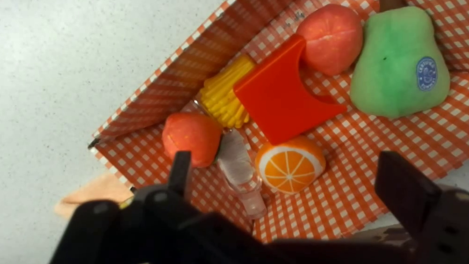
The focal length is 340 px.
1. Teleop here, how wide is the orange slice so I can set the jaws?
2.3 inches
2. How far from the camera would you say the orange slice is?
11.5 inches
